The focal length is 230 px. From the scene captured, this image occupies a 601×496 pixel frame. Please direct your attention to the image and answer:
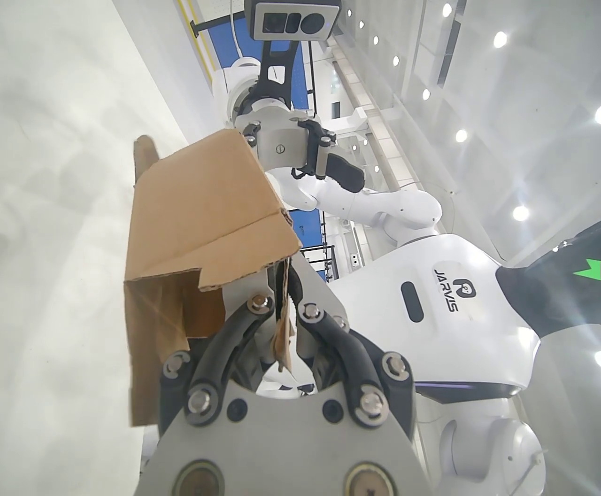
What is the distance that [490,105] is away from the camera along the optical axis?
3.223 m

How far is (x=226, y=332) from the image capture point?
0.079 m

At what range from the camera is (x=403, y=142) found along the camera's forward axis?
5.239 metres

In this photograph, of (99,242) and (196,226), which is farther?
(99,242)

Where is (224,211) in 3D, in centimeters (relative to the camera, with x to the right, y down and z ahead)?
(-3.1, -2.0, 11.1)

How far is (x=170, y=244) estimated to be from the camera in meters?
0.105

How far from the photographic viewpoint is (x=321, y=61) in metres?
5.798

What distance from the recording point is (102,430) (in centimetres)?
25.6

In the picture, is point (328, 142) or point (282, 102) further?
point (282, 102)

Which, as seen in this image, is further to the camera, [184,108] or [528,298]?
[184,108]

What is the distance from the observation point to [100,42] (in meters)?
0.324

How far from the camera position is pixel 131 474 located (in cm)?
27.7

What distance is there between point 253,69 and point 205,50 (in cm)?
290.9

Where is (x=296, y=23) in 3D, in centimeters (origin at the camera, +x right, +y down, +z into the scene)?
(0.7, -16.8, 15.5)

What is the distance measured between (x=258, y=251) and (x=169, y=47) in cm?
252.0

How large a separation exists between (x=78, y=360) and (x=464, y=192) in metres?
5.434

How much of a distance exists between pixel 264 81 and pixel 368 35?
7727mm
